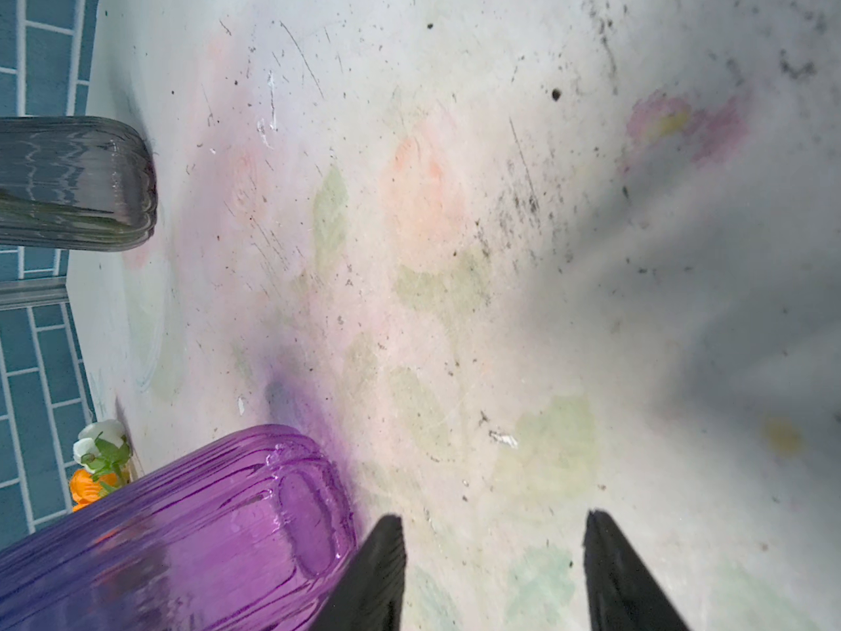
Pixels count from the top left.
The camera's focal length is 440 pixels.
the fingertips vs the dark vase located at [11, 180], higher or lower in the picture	lower
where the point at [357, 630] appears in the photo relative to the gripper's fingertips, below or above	below
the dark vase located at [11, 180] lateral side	left
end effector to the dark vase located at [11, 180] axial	0.26 metres
